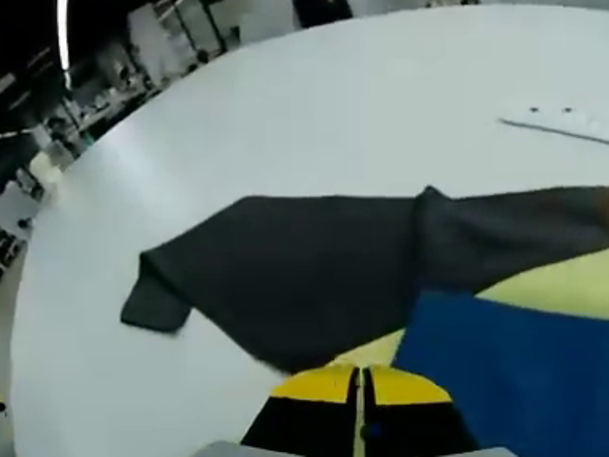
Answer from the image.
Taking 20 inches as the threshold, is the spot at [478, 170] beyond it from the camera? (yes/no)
No
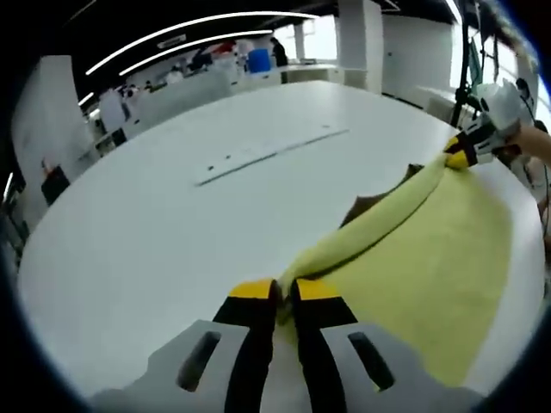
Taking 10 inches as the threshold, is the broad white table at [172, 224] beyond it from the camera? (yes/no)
No
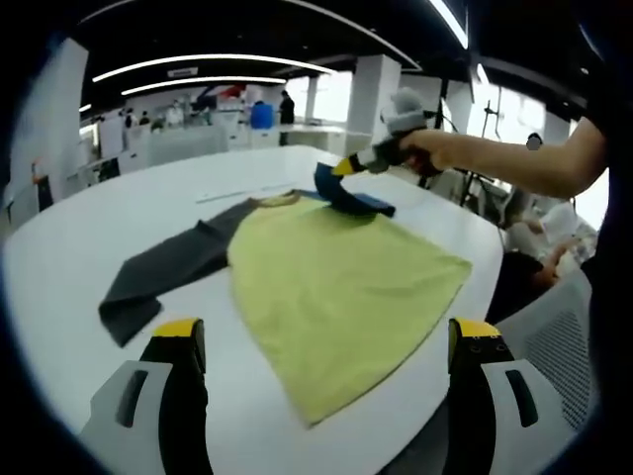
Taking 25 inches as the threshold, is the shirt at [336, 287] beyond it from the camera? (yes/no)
No
